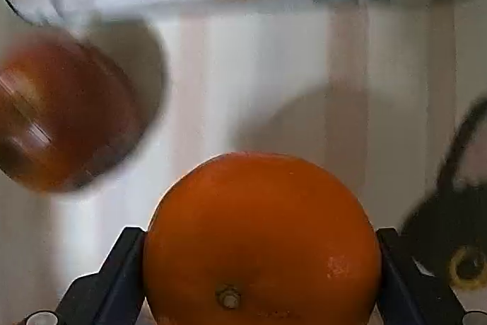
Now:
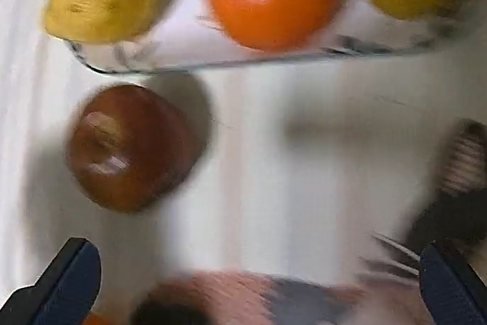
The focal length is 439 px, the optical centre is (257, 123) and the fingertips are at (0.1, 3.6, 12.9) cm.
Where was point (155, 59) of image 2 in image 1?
[97, 3]
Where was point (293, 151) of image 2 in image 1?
[262, 123]
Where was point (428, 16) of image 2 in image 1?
out of view
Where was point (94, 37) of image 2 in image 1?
out of view
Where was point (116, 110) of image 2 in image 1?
[37, 69]
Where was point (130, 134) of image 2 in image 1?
[53, 99]
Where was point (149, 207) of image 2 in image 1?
[83, 187]
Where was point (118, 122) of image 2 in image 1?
[37, 83]
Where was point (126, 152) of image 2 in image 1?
[48, 120]
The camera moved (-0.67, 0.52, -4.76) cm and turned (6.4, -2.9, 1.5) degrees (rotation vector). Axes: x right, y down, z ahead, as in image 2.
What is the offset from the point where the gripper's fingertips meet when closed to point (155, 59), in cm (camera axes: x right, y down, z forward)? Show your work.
In image 1: (97, 3)
Lens distortion: too large to triangulate
Depth: about 23.1 cm
Right of the camera: about -5.5 cm
Down from the camera: about -3.5 cm
Offset = (right, down, depth) - fingertips = (-5.5, -3.5, 23.1) - (0.1, 3.6, 12.9) = (-5.6, -7.1, 10.2) cm
Is that point where the fingertips would close? no
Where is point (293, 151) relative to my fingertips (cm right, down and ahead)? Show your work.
In image 1: (262, 123)
Lens distortion: small
Without the rotation = (262, 123) rotated by (-6.4, 2.9, -1.5) degrees = (285, 172)
Shift in y = 172 - 151 = 21 px
Pixels from centre = 172 - 123 = 49 px
Depth = (focal length * move down - pixels from centre * move ahead) / shift = (439 * 0.52 - 49 * (-4.76)) / 21 = (228.28 - (-233.24)) / 21 = 461.52 / 21 = 22.0 cm
Right of the camera = (x - centre x) * depth / focal length = (293 - 257) * 22.0 / 439 = 1.8 cm
Down from the camera = (y - centre y) * depth / focal length = (151 - 123) * 22.0 / 439 = 1.4 cm
Offset = (right, down, depth) - fingertips = (1.8, 1.4, 22.0) - (0.1, 3.6, 12.9) = (1.7, -2.2, 9.1) cm
Is that point where the fingertips would close? no
